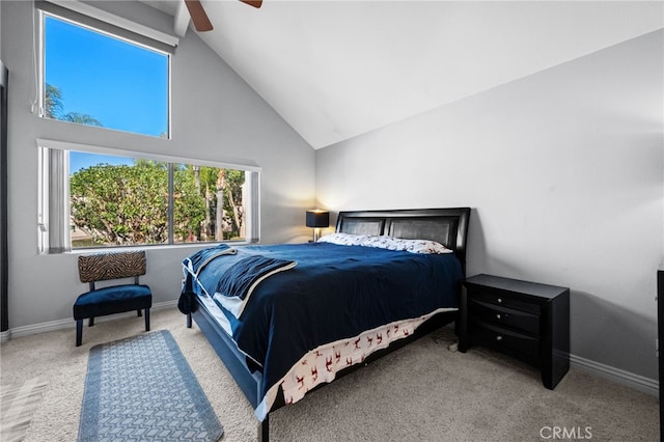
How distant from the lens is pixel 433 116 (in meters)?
3.28

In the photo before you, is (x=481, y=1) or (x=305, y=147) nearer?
(x=481, y=1)

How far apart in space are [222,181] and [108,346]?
2617 mm

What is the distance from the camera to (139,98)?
367cm

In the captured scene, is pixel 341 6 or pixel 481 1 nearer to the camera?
pixel 481 1

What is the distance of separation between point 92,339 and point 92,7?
3738 millimetres

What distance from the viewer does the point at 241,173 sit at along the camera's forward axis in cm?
454

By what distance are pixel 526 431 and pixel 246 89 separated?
5081 millimetres

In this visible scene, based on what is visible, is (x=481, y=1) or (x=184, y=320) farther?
(x=184, y=320)

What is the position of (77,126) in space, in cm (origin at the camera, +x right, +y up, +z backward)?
(-292, 109, -309)

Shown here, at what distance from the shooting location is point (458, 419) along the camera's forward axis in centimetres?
160

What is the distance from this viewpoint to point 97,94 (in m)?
3.37

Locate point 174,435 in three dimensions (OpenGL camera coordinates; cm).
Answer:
(-87, -118, -148)

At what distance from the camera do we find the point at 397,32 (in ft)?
8.80

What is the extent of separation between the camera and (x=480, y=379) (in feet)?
6.56

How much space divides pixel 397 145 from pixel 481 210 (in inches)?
56.6

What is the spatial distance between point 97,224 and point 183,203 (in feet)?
3.31

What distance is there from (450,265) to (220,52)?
173 inches

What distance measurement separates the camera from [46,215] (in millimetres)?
2896

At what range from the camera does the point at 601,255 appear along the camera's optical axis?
209 centimetres

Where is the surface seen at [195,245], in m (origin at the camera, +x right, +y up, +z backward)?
(-2.00, -0.36, -3.95)

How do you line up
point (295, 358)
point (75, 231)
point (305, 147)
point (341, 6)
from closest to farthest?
point (295, 358) → point (341, 6) → point (75, 231) → point (305, 147)

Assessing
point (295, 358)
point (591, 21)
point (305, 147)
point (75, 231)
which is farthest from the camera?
point (305, 147)
